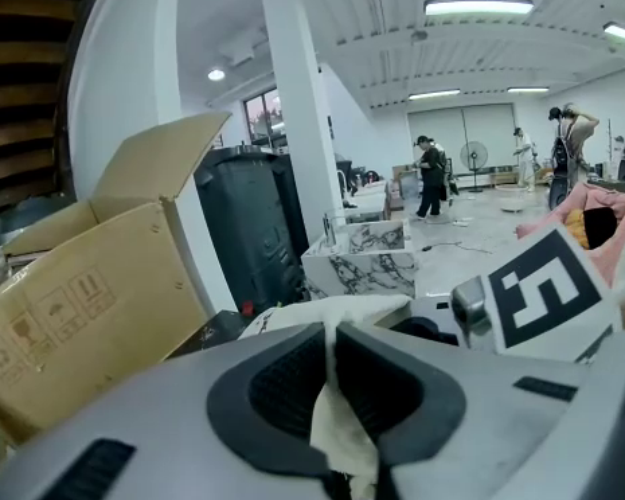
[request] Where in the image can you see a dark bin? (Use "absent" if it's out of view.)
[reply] (252, 222)
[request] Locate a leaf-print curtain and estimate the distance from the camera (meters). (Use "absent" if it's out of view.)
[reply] absent
